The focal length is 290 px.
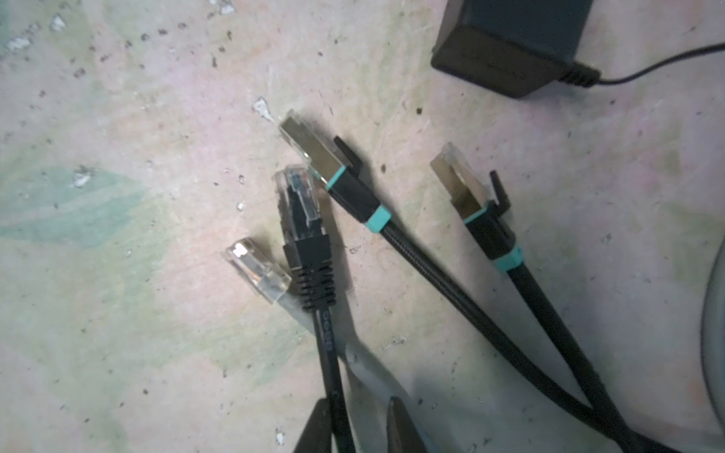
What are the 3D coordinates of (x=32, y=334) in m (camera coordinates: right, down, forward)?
(-0.116, 0.035, 0.096)

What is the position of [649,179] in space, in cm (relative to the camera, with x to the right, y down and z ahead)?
(11.1, -1.7, 11.7)

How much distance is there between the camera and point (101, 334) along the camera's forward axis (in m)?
0.099

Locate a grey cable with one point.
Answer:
(370, 375)

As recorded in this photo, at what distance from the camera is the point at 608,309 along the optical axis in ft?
0.392

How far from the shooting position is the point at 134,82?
0.095 meters

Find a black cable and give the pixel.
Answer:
(331,361)

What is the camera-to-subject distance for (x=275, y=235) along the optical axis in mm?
103

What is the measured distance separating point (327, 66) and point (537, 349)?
0.422 feet

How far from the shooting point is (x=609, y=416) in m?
0.104

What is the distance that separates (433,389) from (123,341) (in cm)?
11.7

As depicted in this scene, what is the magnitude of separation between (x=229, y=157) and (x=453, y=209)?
81 millimetres

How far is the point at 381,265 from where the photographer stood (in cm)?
10.7

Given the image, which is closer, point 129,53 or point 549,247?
point 129,53

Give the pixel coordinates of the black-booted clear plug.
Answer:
[299, 201]

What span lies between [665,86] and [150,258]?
0.645ft

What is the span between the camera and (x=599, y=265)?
0.118 metres

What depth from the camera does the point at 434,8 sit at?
0.104m
